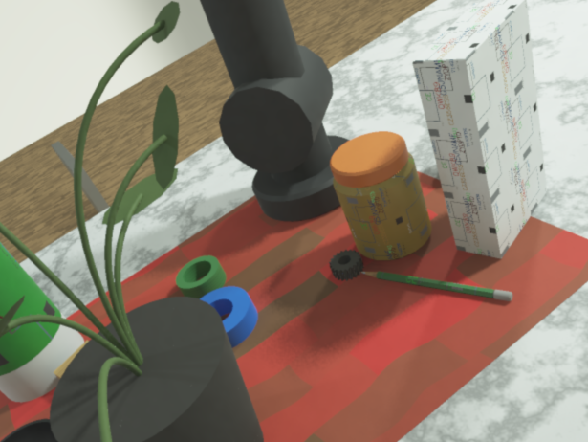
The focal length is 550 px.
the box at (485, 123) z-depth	38.7 centimetres
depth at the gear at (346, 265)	49.1 centimetres
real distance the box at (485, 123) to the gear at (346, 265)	17.2 centimetres
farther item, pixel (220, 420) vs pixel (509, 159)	Pixel (509, 159)
